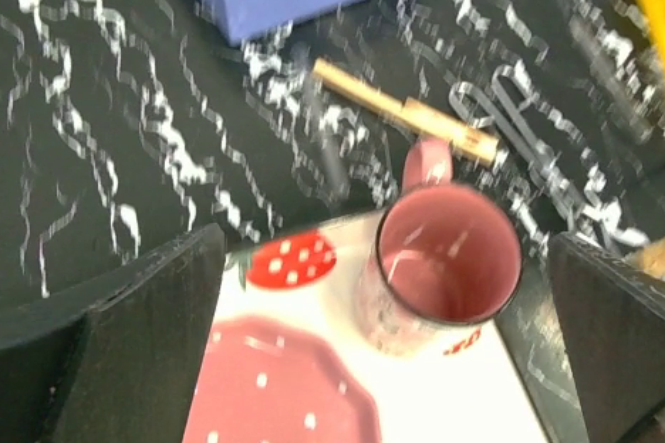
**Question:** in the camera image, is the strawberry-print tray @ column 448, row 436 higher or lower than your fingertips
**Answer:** In the camera image, the strawberry-print tray @ column 448, row 436 appears lower than the fingertips.

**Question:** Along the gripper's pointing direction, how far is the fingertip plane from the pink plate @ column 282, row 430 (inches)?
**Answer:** That'd be 0.8 in.

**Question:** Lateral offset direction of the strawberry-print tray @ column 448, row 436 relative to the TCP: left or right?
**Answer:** Looks like right.

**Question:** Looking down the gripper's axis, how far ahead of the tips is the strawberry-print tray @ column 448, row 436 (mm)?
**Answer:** Roughly 25 mm ahead of the tips.

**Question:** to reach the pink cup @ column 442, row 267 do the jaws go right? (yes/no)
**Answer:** Yes.

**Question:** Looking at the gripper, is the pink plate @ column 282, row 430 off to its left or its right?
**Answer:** For the pink plate @ column 282, row 430, it's left.

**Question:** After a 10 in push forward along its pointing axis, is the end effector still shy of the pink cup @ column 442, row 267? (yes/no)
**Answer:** No.

